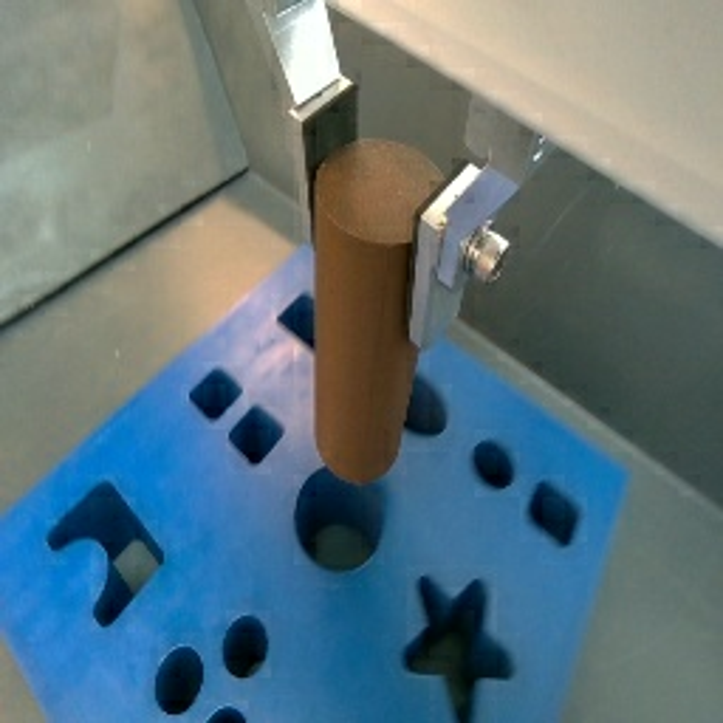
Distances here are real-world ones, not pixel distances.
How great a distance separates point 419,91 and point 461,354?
0.498ft

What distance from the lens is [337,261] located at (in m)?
0.118

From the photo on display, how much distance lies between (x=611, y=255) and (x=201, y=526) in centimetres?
26.2

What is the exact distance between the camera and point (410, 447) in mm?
228

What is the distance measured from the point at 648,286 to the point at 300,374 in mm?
212

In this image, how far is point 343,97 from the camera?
0.125 metres

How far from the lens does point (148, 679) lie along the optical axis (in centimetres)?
16.9

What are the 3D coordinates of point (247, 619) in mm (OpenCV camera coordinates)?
(-45, 81, 184)

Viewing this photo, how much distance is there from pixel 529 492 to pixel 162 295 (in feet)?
0.921

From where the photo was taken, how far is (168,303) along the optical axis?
0.337m

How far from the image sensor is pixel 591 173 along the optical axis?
267 mm

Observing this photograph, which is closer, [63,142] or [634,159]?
[634,159]

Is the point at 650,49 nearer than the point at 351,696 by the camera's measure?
Yes

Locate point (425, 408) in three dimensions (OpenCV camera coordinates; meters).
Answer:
(0.043, 0.021, 0.265)

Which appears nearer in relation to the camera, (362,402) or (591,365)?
(362,402)

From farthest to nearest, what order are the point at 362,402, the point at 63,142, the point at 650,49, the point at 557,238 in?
the point at 63,142 > the point at 557,238 > the point at 362,402 > the point at 650,49

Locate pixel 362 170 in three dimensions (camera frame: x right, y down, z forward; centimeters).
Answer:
(0.3, -4.0, 12.3)

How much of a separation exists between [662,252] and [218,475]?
0.265 m

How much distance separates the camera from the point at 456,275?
108 millimetres

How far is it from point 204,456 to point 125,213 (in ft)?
0.747

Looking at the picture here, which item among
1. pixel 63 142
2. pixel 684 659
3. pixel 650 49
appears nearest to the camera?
pixel 650 49

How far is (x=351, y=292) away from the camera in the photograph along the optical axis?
0.122 metres

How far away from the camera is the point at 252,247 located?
0.378 meters
